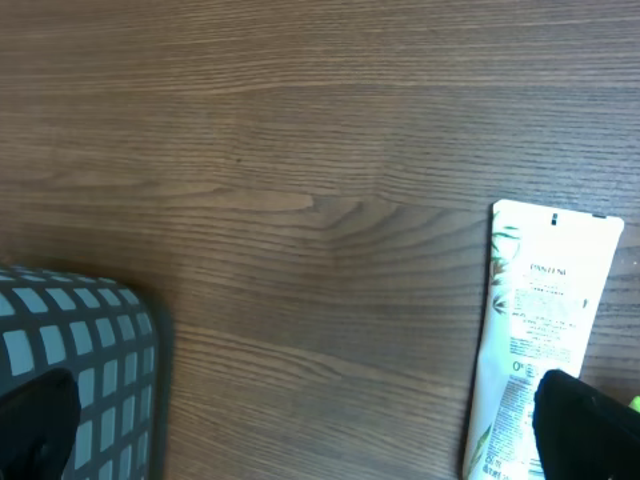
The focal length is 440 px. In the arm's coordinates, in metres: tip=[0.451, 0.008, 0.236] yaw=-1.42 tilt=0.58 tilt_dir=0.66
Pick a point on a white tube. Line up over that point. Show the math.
White tube: at (552, 242)
Spot straight below the gripper: (395, 300)
Gap right in the image ~ 0.102 m
Gap up in the image ~ 0.043 m
Image right, in the arm's axes = (cos(yaw), sin(yaw)) = (cos(-1.42), sin(-1.42)) = (0.150, -0.989)
Image up, in the arm's axes = (-sin(yaw), cos(yaw)) = (0.989, 0.150)
Move = gap right * image right + gap up * image up = 0.102 * (0.150, -0.989) + 0.043 * (0.989, 0.150) = (0.058, -0.094) m
New position = tip + move = (0.451, 0.008) + (0.058, -0.094) = (0.509, -0.086) m
Distance to move = sqrt(0.058**2 + (-0.094)**2) = 0.110 m
Lined up before the move (within 0.02 m)? 0.110 >= 0.02, so no
